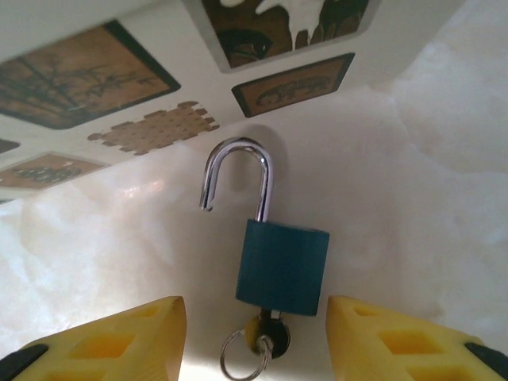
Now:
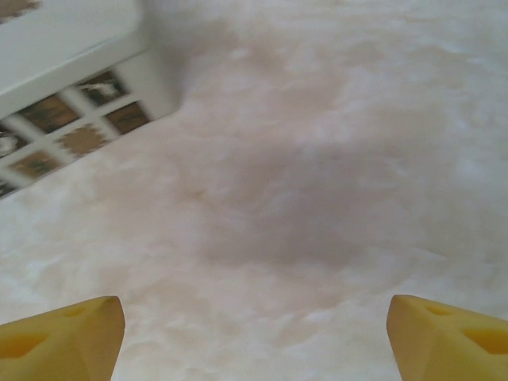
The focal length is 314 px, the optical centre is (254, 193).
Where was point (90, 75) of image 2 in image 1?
out of view
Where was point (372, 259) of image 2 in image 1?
out of view
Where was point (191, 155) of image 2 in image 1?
[419, 214]
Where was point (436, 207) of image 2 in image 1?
out of view
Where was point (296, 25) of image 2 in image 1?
out of view
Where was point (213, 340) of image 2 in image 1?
out of view
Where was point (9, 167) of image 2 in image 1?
out of view
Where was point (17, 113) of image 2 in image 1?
out of view
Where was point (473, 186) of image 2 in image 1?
out of view
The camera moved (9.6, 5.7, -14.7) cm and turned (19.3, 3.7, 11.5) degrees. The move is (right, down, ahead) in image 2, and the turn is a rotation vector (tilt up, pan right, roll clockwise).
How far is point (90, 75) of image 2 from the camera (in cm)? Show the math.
Match in image 1: out of view, so can't triangulate
Estimated depth ~ 18.6 cm
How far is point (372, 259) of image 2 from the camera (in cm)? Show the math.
Match in image 1: out of view, so can't triangulate
Estimated depth ~ 20.6 cm
